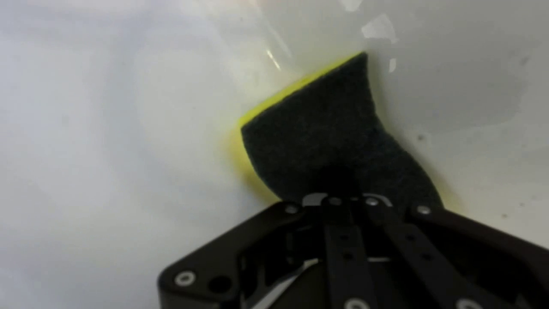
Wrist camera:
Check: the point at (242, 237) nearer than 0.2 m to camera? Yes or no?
Yes.
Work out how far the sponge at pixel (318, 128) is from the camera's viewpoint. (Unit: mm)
Roughly 164 mm.
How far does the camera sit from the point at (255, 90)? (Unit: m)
That's 0.18 m.
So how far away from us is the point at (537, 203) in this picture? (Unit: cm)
Estimated at 16 cm.
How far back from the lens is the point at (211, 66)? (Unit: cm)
17 cm from the camera.
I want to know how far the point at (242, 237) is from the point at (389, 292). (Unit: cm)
Approximately 5 cm.
